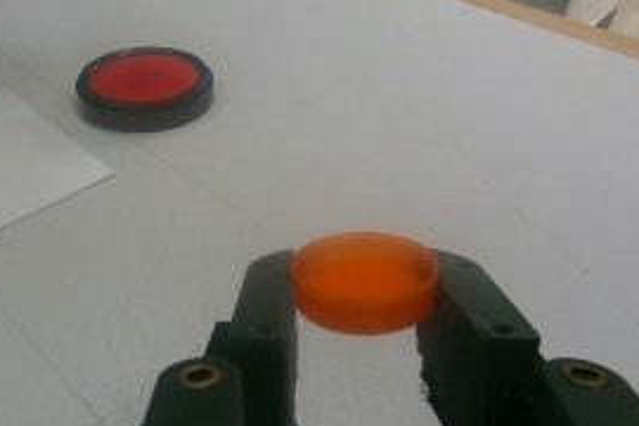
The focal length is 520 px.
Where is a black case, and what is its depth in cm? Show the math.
Location: (143, 84)
Edges: (76, 89), (211, 89)
Size in the image = 211 - 76 = 135 px
Actual size ≈ 6.7 cm
Distance from the camera = focal length * actual size / size in the image = 520 * 6.7 / 135 = 25.8 cm
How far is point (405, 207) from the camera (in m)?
0.223
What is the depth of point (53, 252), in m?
0.193
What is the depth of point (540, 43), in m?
0.353
